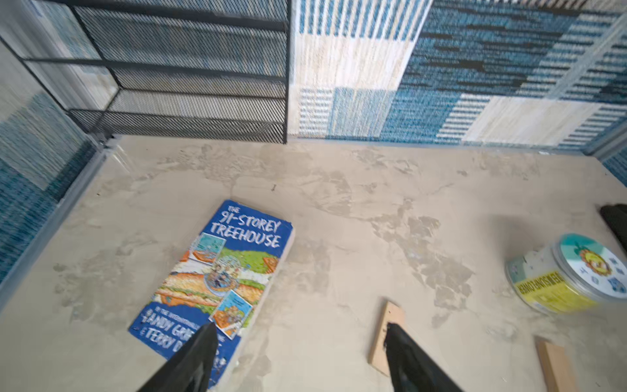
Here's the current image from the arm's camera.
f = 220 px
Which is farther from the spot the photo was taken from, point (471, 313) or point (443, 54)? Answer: Of point (471, 313) and point (443, 54), the one sitting further away is point (443, 54).
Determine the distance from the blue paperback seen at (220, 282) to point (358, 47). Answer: The distance separating the blue paperback seen at (220, 282) and point (358, 47) is roughly 42.4 cm.
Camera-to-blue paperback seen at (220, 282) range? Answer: Relative to the camera, the blue paperback seen at (220, 282) sits at a depth of 28.8 cm.
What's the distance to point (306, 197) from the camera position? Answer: The estimated depth of point (306, 197) from the camera is 40.9 cm.
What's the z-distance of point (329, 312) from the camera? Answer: Point (329, 312) sits 30.2 cm from the camera.
